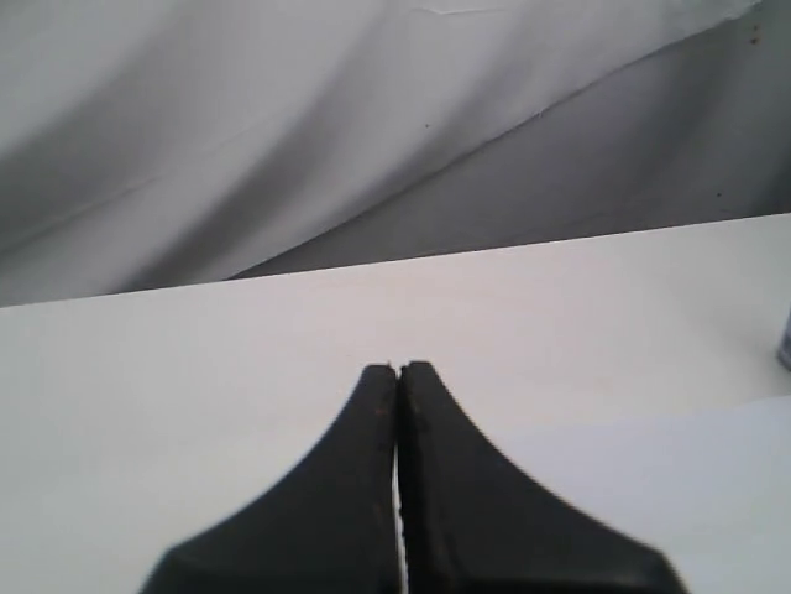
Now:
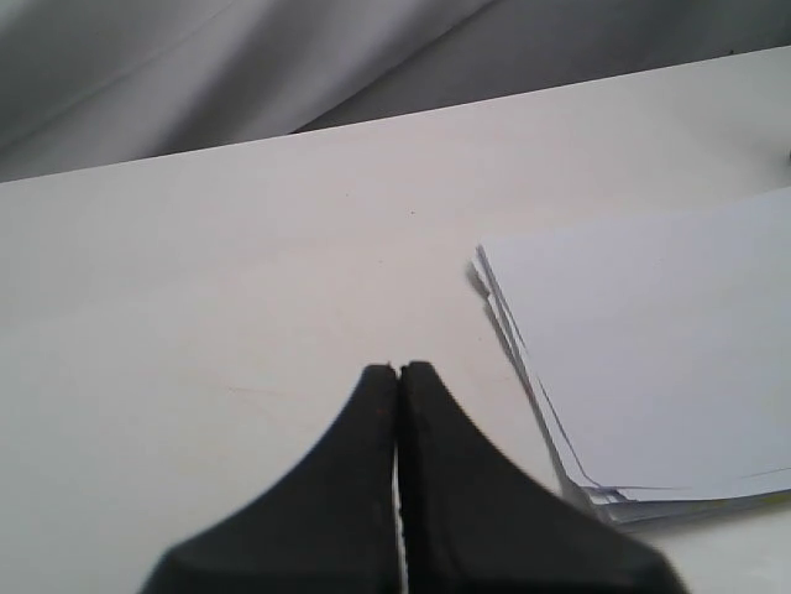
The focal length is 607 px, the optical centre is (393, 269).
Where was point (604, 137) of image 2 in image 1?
[600, 312]
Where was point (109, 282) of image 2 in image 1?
[98, 454]
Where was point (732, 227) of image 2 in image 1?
[727, 442]
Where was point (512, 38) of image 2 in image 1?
[509, 173]
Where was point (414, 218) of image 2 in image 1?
hidden
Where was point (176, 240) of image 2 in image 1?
[170, 403]
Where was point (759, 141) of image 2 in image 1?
[750, 332]
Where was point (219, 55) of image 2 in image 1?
[226, 178]
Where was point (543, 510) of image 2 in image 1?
on the gripper
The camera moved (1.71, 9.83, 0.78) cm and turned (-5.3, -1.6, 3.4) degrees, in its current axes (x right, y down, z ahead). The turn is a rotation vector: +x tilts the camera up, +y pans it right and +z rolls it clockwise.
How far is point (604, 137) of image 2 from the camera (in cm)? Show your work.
Same point in image 1: (600, 312)
Lens distortion: small
With the camera's turn undone = (600, 312) rotated by (5.3, 1.6, -3.4) degrees = (619, 243)
Disparity in y = 243 - 137 = 106 px
Pixels from centre = 243 - 269 = -26 px
Depth = (focal length × move down - pixels from centre × move ahead) / disparity = (607 × 9.83 - (-26) × 0.78) / 106 = (5966.81 - (-20.28)) / 106 = 5987.09 / 106 = 56.5 cm
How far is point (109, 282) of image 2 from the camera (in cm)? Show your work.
Same point in image 1: (98, 454)
Lens distortion: small
With the camera's turn undone = (98, 454) rotated by (5.3, 1.6, -3.4) degrees = (135, 408)
Disparity in y = 408 - 282 = 126 px
Pixels from centre = 408 - 269 = 139 px
Depth = (focal length × move down - pixels from centre × move ahead) / disparity = (607 × 9.83 - 139 × 0.78) / 126 = (5966.81 - 108.42) / 126 = 5858.39 / 126 = 46.5 cm
